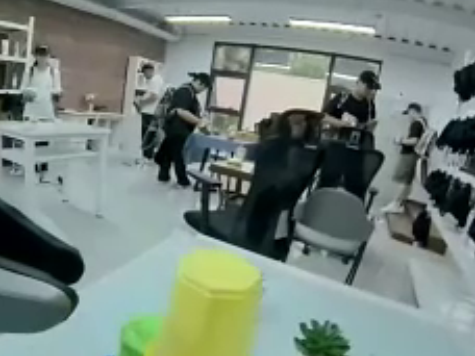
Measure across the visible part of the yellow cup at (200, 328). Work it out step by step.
Real span: about 5.2 cm
Endpoints: (163, 324), (254, 335)
Span in the image = sqrt((254 - 163)^2 + (335 - 324)^2) = 92 px
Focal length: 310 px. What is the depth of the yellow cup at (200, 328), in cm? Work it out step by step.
Depth = focal length * real span / span in the image = 310 * 5.2 / 92 = 17.5 cm
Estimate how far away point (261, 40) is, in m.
5.060
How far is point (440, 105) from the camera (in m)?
4.220
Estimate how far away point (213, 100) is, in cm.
560.1
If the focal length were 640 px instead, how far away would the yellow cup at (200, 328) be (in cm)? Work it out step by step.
Depth = focal length * real span / span in the image = 640 * 5.2 / 92 = 36.2 cm
